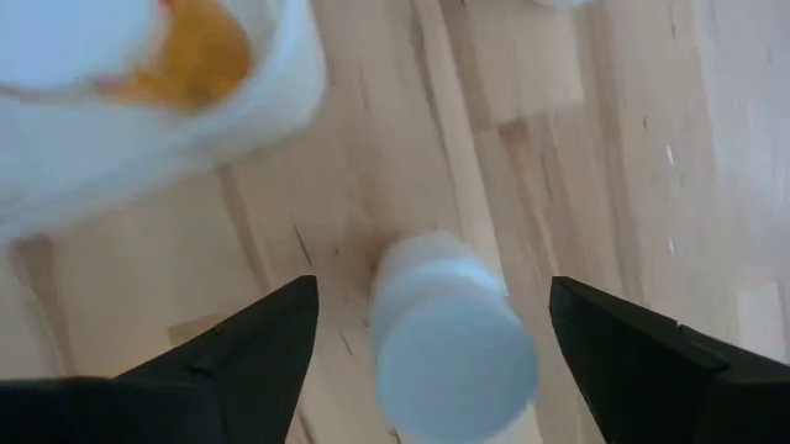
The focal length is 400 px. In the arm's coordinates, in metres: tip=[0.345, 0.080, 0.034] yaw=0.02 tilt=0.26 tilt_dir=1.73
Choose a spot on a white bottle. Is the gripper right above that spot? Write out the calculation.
White bottle: pixel (452, 341)
Where the gripper would land: (439, 291)
Offset right in the picture: about 0.001 m
Offset up in the picture: about -0.002 m
Picture right, in the arm's axes = (cos(yaw), sin(yaw)) = (cos(0.02), sin(0.02)) = (1.000, 0.020)
Picture up, in the arm's axes = (-sin(yaw), cos(yaw)) = (-0.020, 1.000)
Move = offset right * picture right + offset up * picture up = 0.001 * (1.000, 0.020) + (-0.002) * (-0.020, 1.000) = (0.001, -0.002) m
Goal = tip + move = (0.345, 0.080) + (0.001, -0.002) = (0.346, 0.078) m
Length of the move = sqrt(0.001^2 + (-0.002)^2) = 0.002 m
Lined up (within 0.02 m)? 0.002 < 0.02, so yes
